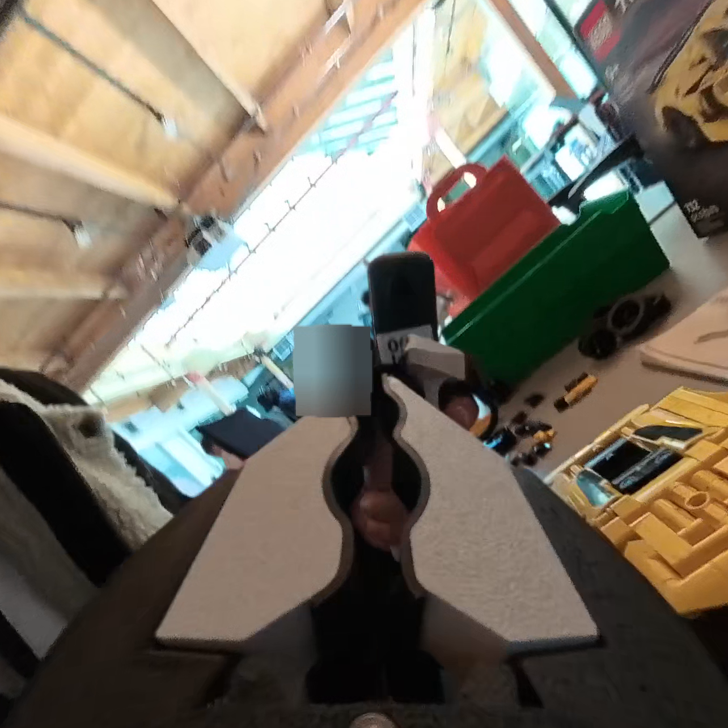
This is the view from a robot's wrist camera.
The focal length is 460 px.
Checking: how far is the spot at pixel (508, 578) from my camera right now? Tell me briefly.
It's roughly 6.7 cm from the lens.

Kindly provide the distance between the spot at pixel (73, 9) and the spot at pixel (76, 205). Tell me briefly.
Close to 154.1 cm.

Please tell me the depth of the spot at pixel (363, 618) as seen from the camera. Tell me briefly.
Close to 29.3 cm.

